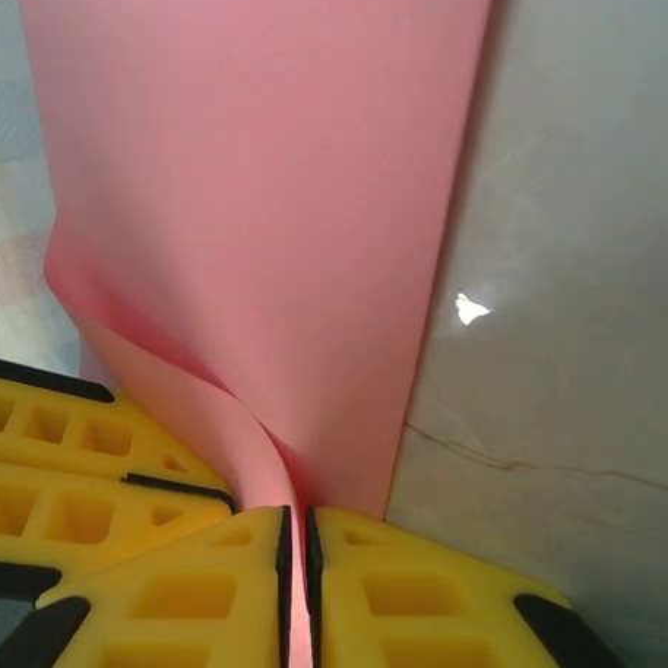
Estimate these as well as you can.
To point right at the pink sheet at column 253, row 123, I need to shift 0.006 m to the left and 0.063 m up.
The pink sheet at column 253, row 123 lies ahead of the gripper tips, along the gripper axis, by 0.008 m.
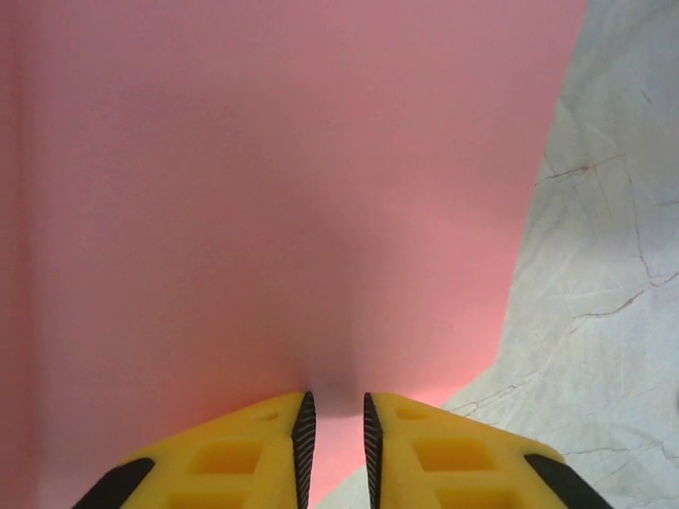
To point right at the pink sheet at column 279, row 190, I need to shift 0.010 m to the left and 0.050 m up.
